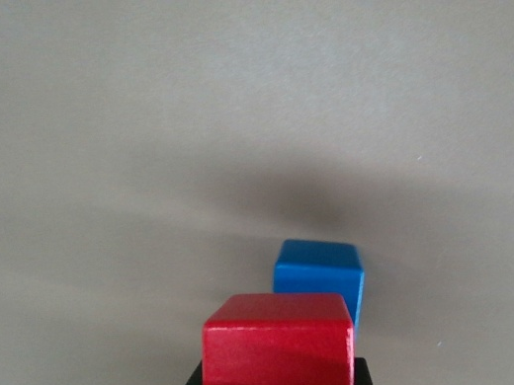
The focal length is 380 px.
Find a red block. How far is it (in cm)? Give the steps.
Position in the image: (277, 357)
Endpoints: (204, 379), (352, 379)
Span in the image = 352 - 204 = 148 px
Real span ≈ 4.9 cm
Depth = focal length · real span / span in the image = 380 · 4.9 / 148 = 12.6 cm
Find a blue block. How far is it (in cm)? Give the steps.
Position in the image: (307, 267)
Endpoints: (274, 274), (362, 288)
Span in the image = √((362 - 274)² + (288 - 274)²) = 89 px
Real span ≈ 4.9 cm
Depth = focal length · real span / span in the image = 380 · 4.9 / 89 = 20.9 cm
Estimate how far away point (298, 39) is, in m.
0.22
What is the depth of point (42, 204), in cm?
25.0
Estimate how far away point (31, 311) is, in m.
0.27
